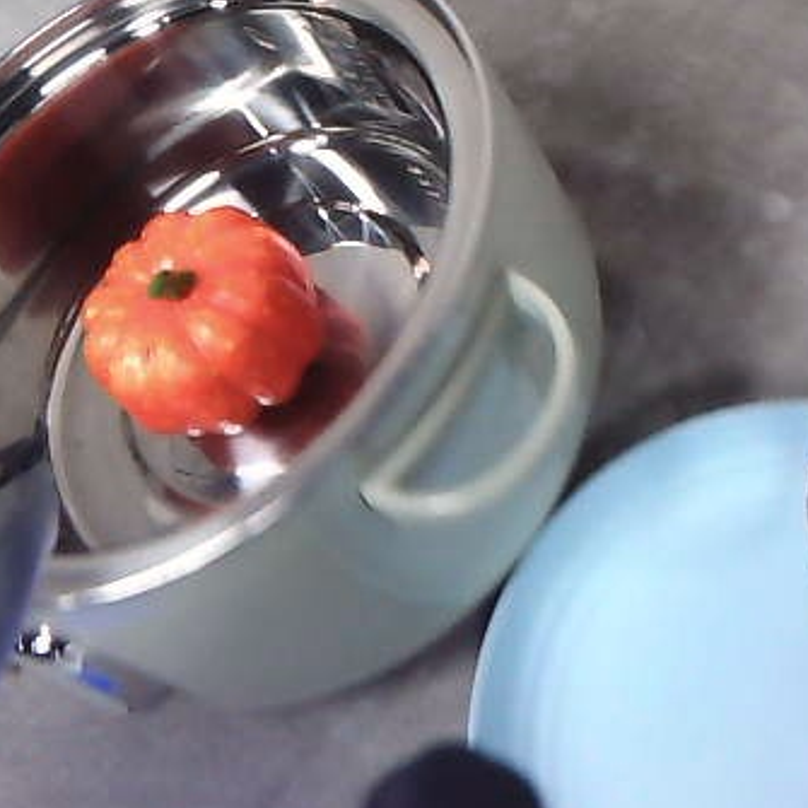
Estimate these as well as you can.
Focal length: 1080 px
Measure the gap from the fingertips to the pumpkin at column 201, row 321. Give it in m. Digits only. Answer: 0.230
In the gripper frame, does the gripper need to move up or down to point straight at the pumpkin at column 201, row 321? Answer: down
